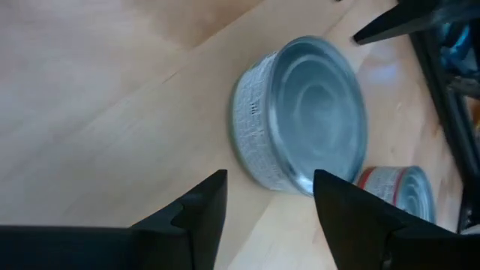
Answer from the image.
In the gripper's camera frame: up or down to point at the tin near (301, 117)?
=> up
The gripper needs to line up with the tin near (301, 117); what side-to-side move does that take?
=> 2 cm right
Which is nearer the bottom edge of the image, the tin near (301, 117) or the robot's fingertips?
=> the robot's fingertips
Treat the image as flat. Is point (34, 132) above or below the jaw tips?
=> above
